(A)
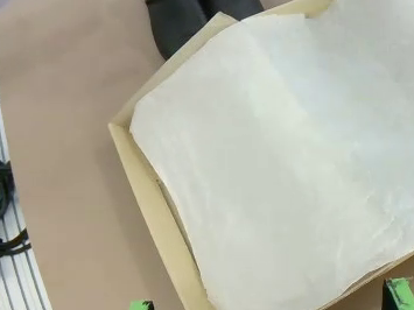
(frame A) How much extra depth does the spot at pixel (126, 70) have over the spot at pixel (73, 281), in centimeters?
14.4 cm
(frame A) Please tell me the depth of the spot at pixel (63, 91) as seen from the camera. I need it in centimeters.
70.3 cm
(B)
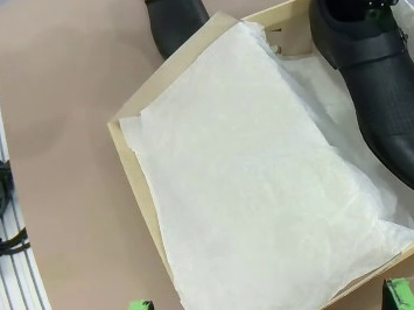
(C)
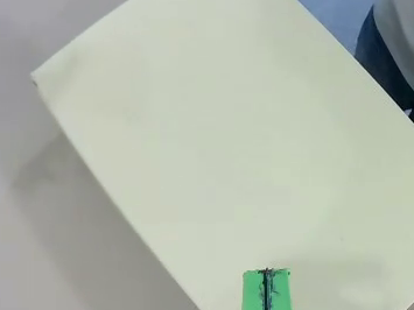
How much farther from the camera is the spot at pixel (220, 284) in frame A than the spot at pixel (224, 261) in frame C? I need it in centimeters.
15.6 cm
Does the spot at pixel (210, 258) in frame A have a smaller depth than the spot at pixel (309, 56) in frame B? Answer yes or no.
yes
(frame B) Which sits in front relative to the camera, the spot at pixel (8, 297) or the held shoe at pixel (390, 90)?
the held shoe at pixel (390, 90)
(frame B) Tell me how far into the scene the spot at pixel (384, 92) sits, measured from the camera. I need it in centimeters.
36.1 cm
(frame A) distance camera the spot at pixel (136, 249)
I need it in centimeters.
52.9 cm
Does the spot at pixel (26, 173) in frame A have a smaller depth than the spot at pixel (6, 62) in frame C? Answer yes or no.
no
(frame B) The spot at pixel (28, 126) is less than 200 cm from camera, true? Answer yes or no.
yes
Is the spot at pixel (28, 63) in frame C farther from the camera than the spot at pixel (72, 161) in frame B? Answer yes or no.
no
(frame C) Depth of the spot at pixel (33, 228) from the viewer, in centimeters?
46.6 cm
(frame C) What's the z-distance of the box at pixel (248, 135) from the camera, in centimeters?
29.6 cm
